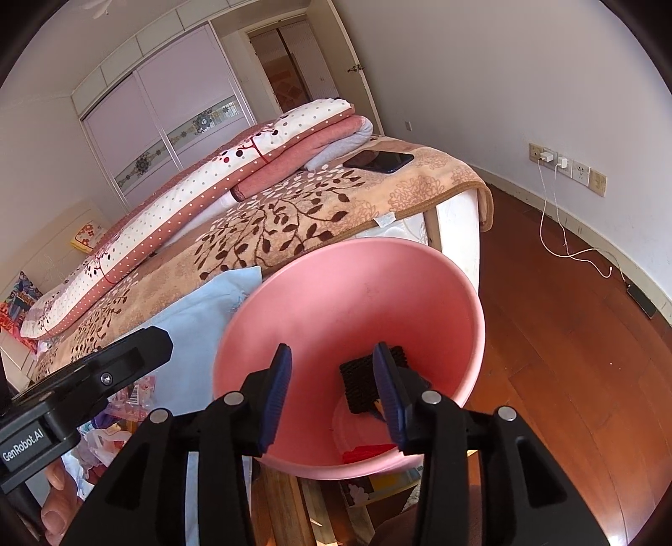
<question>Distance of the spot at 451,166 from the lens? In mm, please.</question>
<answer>381 millimetres</answer>
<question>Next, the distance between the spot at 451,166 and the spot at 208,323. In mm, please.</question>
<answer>452 millimetres</answer>
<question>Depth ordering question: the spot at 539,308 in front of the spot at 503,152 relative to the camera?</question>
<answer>yep</answer>
